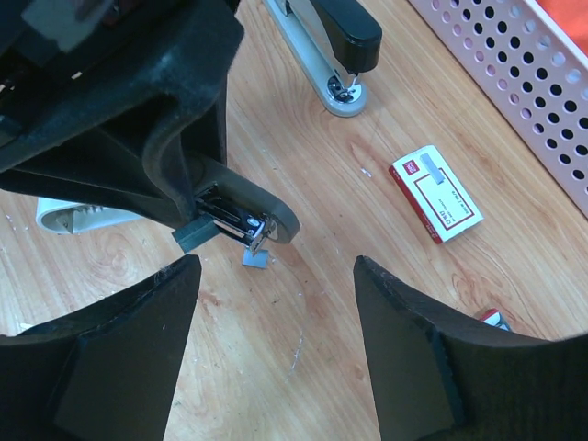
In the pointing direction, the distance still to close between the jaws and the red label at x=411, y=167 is 5 inches.
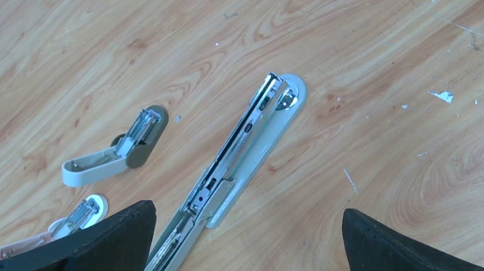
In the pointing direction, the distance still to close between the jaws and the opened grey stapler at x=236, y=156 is 4 inches.
